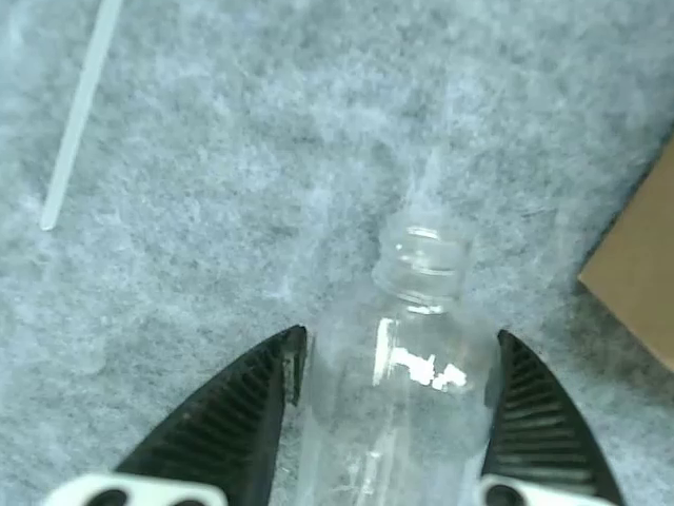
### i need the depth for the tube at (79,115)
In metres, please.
0.106 metres.

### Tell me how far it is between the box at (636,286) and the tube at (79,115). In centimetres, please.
12.4 centimetres.

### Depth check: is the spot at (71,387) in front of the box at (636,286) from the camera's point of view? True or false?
False.

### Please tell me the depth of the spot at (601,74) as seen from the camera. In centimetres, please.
10.1 centimetres.

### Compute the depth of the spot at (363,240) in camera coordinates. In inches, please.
4.6 inches.

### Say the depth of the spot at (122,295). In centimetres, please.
12.3 centimetres.

